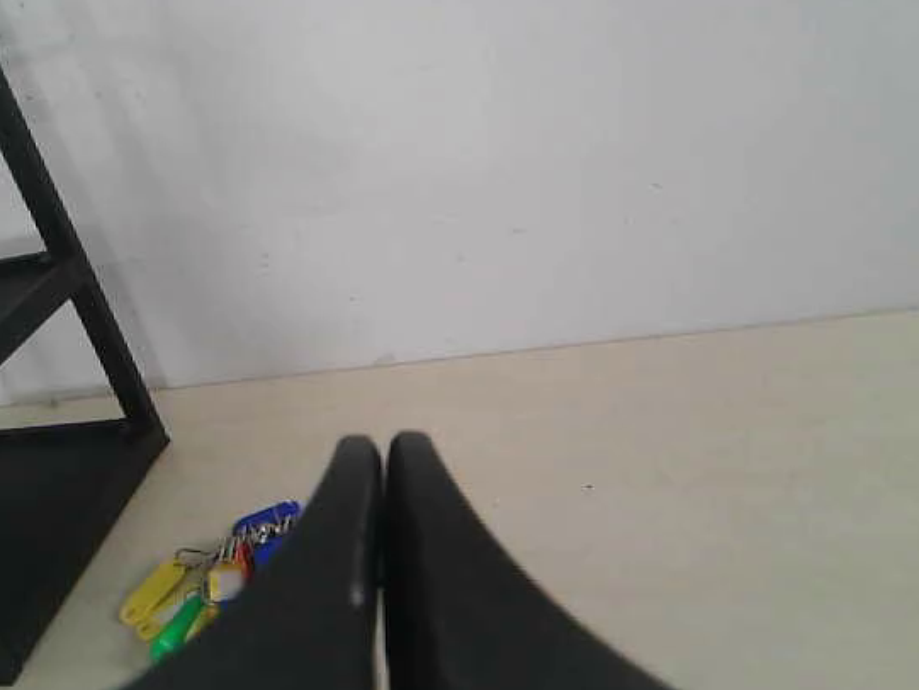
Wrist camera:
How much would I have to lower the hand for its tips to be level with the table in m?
The drop is 0.290 meters.

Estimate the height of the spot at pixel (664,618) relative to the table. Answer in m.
It's 0.000 meters up.

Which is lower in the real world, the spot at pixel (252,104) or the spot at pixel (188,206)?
It's the spot at pixel (188,206).

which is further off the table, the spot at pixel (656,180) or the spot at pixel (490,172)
The spot at pixel (490,172) is higher.

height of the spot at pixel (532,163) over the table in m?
It's 0.158 meters up.

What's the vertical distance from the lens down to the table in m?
The camera is at 0.368 meters.

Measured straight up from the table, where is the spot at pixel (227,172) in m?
It's 0.192 meters up.

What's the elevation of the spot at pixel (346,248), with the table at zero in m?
It's 0.113 meters up.

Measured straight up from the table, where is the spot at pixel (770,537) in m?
It's 0.000 meters up.

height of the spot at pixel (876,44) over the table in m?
Its height is 0.199 meters.

